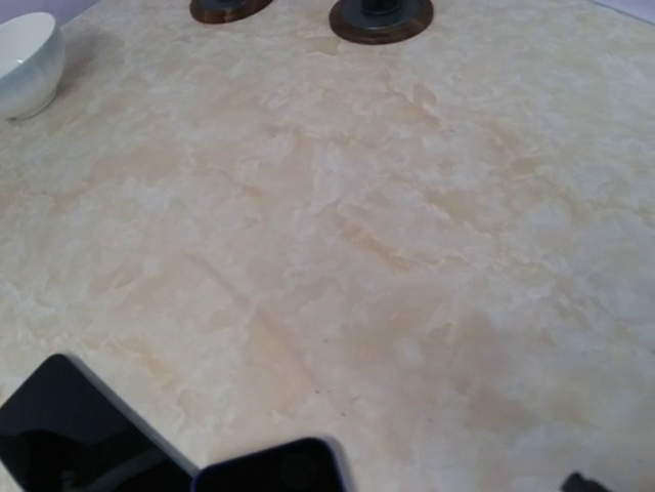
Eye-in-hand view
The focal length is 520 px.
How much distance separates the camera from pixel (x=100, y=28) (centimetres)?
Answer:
53.6 centimetres
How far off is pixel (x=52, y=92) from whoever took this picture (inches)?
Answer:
17.9 inches
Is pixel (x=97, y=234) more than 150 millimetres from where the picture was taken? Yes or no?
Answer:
yes
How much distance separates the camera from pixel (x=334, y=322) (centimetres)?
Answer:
28.7 centimetres
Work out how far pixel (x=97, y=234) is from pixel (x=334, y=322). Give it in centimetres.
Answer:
18.7 centimetres
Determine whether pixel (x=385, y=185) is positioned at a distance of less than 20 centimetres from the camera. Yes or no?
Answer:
no
